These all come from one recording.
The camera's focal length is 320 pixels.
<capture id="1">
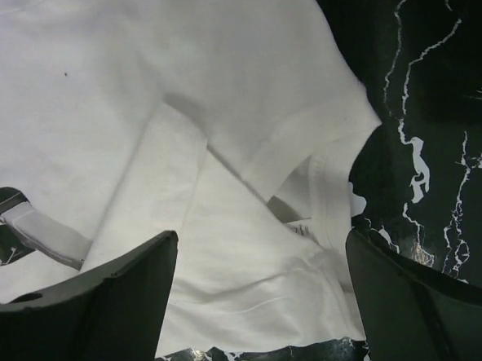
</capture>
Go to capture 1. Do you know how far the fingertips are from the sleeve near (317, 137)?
approximately 8.8 centimetres

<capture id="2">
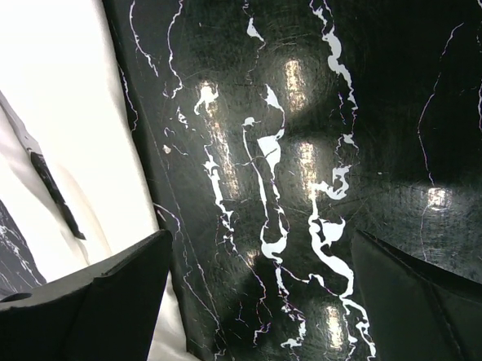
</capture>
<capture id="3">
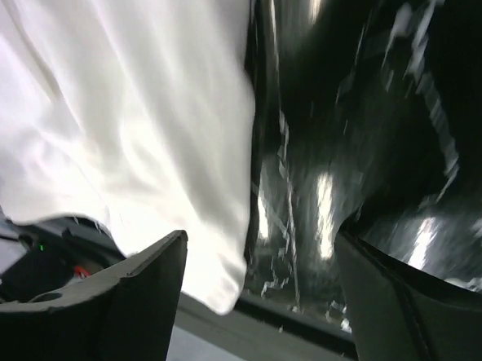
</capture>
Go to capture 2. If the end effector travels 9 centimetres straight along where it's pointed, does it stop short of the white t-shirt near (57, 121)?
yes

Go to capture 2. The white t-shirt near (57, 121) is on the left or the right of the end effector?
left

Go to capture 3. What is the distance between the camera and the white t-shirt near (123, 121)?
approximately 15.5 centimetres

